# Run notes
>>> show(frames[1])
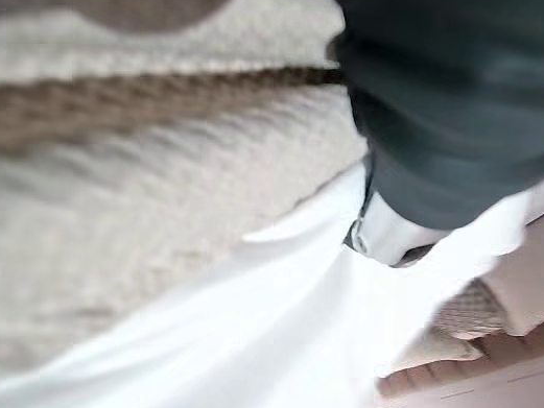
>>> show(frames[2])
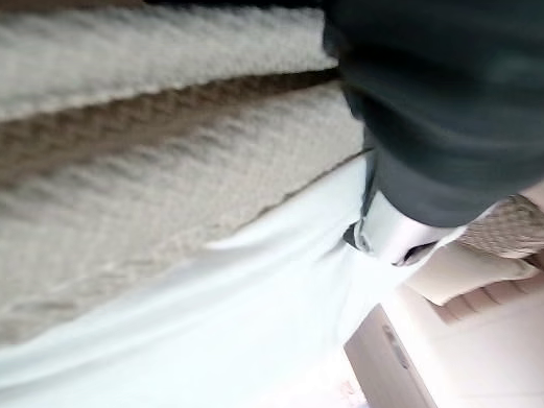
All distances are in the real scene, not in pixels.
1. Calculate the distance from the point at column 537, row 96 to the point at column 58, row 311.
It comes to 12.7 cm.
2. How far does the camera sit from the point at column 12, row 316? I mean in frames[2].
Its depth is about 8.6 cm.
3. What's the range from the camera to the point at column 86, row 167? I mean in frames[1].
7.6 cm.
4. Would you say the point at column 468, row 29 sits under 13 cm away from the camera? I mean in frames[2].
Yes.
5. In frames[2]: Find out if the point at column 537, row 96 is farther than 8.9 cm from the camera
No.
